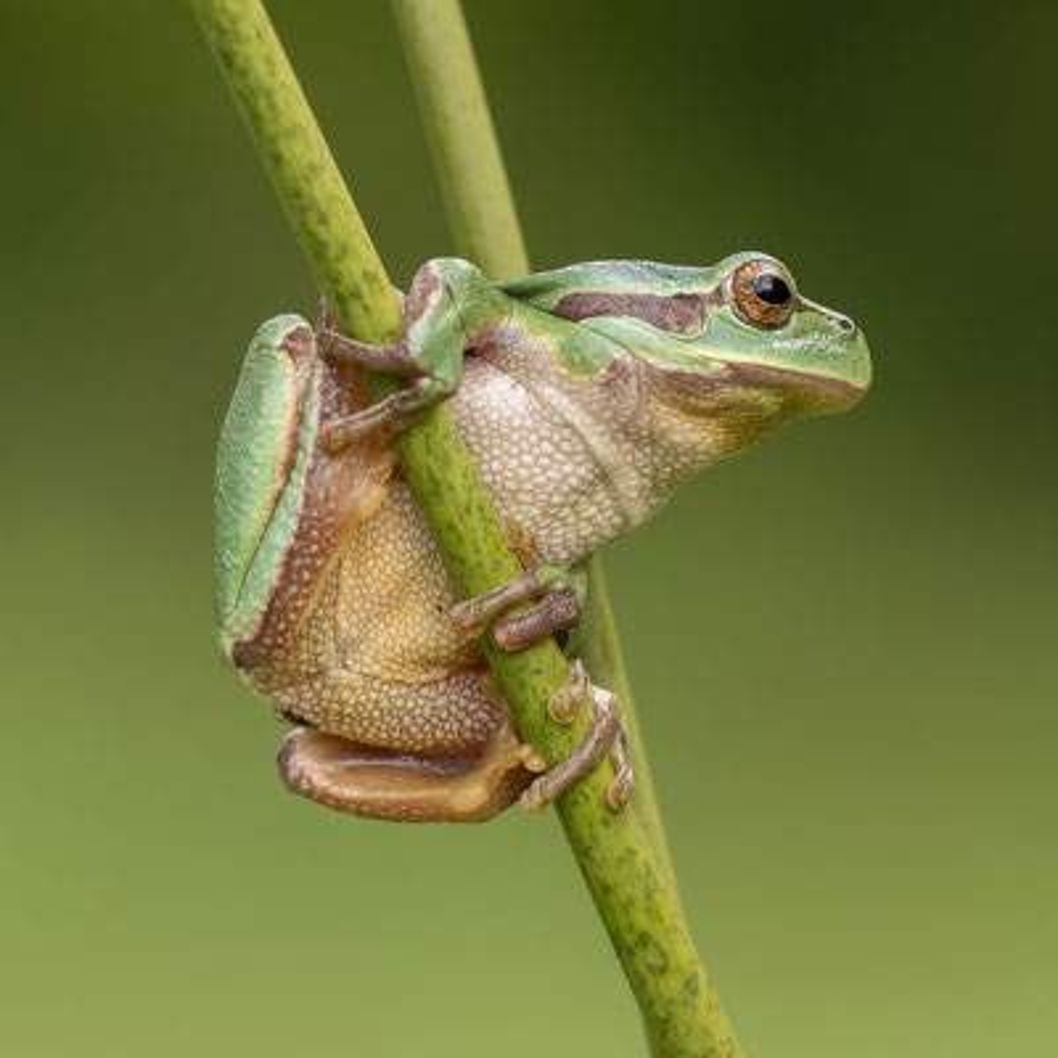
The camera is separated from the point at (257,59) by 4.8 inches.
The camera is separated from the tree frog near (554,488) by 6.3 inches.
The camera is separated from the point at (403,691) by 6.3 inches.
